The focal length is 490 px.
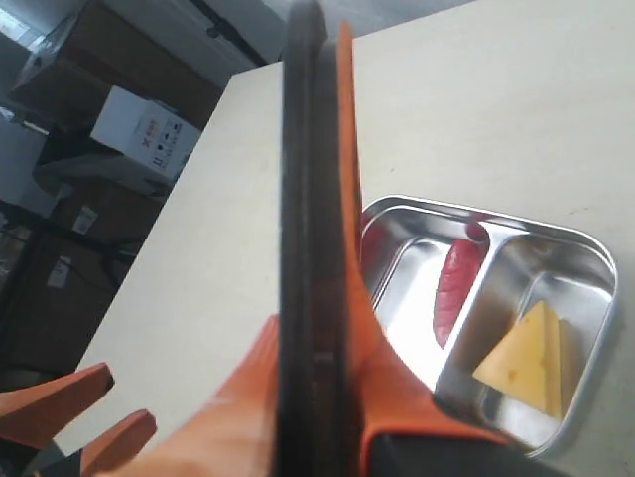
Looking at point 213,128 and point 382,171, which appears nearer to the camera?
point 382,171

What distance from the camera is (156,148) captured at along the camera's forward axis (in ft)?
5.550

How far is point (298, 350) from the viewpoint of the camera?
76 millimetres

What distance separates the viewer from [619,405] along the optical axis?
0.982 feet

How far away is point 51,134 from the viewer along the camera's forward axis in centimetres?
198.0

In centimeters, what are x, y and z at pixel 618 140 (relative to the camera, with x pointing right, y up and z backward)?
(23.4, 5.9, -38.2)

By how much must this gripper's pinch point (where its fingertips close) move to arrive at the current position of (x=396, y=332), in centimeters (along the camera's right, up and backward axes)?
(6.9, -6.8, -31.5)

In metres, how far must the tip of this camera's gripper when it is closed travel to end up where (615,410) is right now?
0.268

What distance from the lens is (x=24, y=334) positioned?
5.664 ft

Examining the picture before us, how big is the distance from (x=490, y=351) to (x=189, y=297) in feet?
1.510

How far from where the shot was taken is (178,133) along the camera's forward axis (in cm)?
175.3

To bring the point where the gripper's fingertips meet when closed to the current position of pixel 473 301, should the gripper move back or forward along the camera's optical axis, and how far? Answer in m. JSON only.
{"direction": "forward", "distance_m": 0.227}

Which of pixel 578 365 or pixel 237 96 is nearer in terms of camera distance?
pixel 578 365

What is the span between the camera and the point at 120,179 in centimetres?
187.6

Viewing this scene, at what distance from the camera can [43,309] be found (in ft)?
5.772

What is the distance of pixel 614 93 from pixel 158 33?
67.26 inches

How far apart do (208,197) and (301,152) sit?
747mm

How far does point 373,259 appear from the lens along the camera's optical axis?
0.459 metres

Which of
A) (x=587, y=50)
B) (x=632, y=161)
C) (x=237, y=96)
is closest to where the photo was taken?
(x=632, y=161)

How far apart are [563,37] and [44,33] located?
86.38 inches

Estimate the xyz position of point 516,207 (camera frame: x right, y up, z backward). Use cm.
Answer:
(16.9, 0.9, -41.5)

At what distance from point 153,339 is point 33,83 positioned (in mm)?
1562

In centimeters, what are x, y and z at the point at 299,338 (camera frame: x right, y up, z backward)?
(-0.3, -1.9, -7.7)

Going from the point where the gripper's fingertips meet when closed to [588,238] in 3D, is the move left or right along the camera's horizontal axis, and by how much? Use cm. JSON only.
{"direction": "right", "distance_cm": 16.6}

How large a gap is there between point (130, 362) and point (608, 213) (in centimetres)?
63.9

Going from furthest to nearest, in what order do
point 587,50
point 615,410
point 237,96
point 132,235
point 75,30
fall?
1. point 132,235
2. point 75,30
3. point 237,96
4. point 587,50
5. point 615,410

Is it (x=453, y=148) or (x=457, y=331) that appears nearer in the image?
(x=457, y=331)
